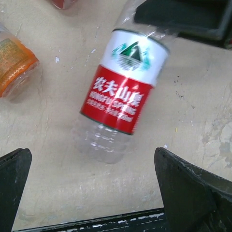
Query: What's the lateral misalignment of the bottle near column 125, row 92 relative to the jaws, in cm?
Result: right: 2.9
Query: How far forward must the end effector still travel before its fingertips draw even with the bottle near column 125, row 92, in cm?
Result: 6.6
